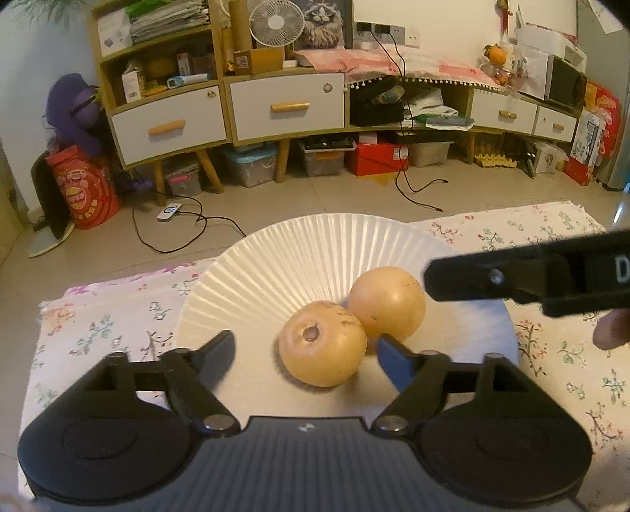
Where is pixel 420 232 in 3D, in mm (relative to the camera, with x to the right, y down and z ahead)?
(92, -30, 223)

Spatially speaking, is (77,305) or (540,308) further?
(77,305)

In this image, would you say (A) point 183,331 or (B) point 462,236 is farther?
(B) point 462,236

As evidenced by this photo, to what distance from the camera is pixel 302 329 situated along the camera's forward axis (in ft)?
0.529

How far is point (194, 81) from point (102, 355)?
848 millimetres

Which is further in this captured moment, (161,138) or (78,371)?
(161,138)

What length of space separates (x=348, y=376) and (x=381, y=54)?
106.4 cm

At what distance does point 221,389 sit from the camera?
145 millimetres

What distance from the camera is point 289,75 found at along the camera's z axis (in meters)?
0.746

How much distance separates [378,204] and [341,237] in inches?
28.90

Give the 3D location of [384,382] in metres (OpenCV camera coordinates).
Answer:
(0.049, 0.070, 0.170)

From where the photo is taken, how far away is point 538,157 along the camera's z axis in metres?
1.077

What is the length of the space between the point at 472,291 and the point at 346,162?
1075mm

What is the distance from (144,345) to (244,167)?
87.0 cm

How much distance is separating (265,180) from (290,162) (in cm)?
13.5

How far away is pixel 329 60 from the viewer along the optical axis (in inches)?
29.97

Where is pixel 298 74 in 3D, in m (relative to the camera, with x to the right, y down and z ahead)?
(-0.023, -0.595, 0.750)

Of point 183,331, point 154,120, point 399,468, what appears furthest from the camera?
point 154,120

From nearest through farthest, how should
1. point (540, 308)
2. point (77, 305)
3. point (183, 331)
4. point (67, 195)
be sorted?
point (183, 331), point (540, 308), point (77, 305), point (67, 195)

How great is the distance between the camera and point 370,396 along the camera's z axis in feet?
0.534

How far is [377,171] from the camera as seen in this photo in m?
1.045

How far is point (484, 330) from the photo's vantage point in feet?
0.533

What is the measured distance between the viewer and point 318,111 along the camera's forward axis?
84.8cm
